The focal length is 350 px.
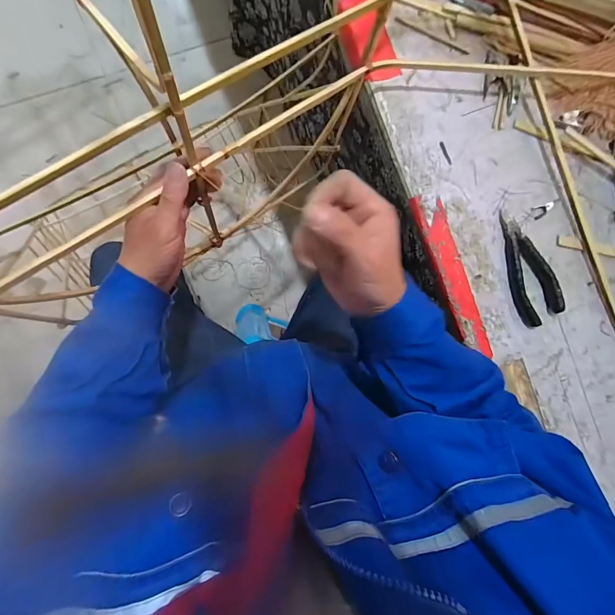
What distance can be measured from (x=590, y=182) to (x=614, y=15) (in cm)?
21.8

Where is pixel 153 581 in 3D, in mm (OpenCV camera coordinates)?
(-92, 164, 212)

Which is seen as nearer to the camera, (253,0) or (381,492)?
(381,492)

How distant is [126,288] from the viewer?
1.135 feet

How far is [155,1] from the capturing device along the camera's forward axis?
3.838 feet

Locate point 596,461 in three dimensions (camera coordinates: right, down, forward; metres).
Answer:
(0.407, 0.217, 0.496)

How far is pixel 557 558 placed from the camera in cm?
19.9

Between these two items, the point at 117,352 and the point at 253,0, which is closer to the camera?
the point at 117,352

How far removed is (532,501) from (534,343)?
321 millimetres

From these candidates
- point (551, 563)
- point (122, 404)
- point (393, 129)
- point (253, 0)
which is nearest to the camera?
point (551, 563)

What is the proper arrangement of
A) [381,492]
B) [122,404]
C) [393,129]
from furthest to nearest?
[393,129] → [122,404] → [381,492]

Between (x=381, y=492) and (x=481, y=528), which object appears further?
(x=381, y=492)

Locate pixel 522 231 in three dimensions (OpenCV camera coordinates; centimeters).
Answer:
(29.4, -10.4, 48.4)

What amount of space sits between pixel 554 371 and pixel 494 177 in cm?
27.8

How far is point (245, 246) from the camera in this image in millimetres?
1160

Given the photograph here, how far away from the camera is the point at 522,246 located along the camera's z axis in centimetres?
47.0

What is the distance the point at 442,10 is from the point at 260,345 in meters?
0.50

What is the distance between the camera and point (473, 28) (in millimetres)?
466

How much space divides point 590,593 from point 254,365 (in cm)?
33.4

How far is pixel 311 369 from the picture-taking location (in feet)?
1.32

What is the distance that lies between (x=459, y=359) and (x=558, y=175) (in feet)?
1.06

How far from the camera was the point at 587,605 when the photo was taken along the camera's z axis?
0.18 meters

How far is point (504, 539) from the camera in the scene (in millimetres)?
205
